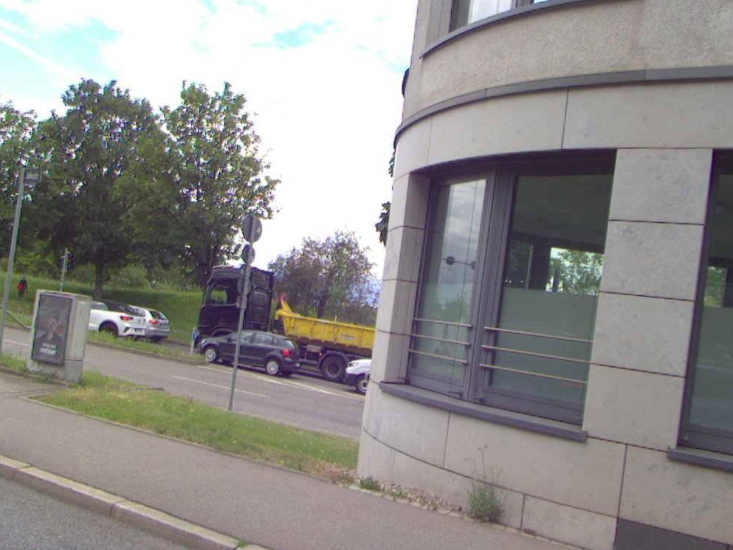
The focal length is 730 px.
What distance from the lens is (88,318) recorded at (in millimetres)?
9753

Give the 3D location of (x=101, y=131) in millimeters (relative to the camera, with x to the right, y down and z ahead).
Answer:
(-16099, -8394, 43596)

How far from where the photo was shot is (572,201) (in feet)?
28.1

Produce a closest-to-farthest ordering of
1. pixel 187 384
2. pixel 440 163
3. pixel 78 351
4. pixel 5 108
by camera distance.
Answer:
pixel 440 163 → pixel 78 351 → pixel 187 384 → pixel 5 108

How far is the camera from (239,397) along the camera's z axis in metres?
19.2

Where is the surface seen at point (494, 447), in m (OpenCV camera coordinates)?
(0.98, 1.28, 5.64)

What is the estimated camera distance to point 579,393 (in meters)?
5.65

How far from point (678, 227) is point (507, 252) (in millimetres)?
1356

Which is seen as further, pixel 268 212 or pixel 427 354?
pixel 268 212

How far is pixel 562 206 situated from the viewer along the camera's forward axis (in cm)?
898

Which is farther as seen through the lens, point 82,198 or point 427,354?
point 82,198

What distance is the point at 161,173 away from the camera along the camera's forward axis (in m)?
31.6

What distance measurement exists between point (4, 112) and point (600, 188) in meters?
38.8

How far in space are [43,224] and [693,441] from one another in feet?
124

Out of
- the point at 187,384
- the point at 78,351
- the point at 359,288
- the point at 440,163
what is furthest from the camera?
the point at 359,288

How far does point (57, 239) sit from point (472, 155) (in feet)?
131

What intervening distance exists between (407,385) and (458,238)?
10.4ft

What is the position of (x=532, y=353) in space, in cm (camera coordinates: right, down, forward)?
(128, 59, 575)

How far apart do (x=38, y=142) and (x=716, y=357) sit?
137 ft

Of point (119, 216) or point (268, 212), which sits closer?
point (268, 212)

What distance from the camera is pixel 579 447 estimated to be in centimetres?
530

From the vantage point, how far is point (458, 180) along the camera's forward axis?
678cm

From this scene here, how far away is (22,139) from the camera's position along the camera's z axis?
1432 inches
